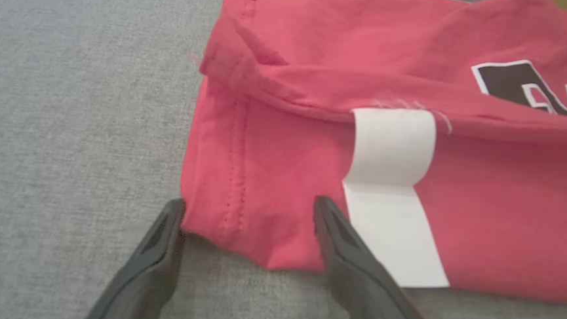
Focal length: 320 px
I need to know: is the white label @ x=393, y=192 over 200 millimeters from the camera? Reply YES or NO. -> NO
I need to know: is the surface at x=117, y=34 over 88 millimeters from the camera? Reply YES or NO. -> YES
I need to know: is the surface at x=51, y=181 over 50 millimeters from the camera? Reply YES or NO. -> YES
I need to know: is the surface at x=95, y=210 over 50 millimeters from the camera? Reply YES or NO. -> YES
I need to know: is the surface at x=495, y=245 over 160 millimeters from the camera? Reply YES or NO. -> NO
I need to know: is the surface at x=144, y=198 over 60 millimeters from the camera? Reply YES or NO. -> YES
